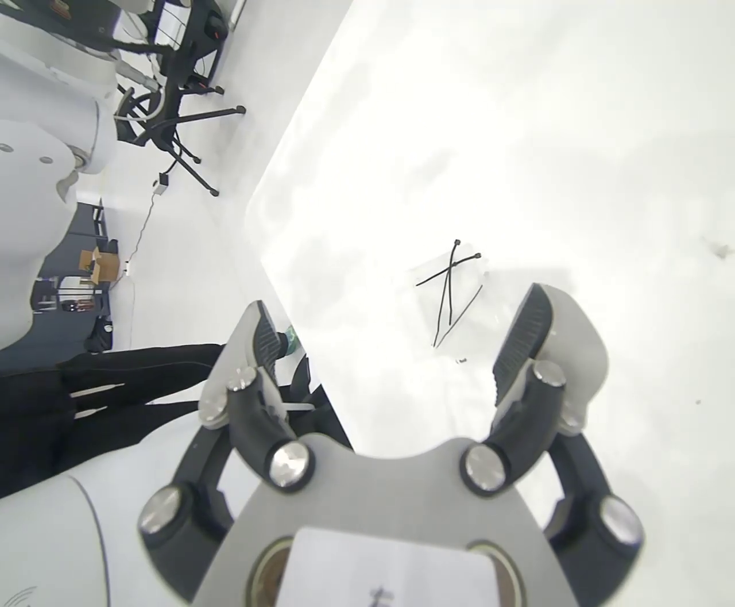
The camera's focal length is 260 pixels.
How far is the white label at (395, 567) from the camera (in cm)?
4.4
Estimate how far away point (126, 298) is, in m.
3.208
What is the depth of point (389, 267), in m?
0.328
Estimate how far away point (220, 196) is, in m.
2.006
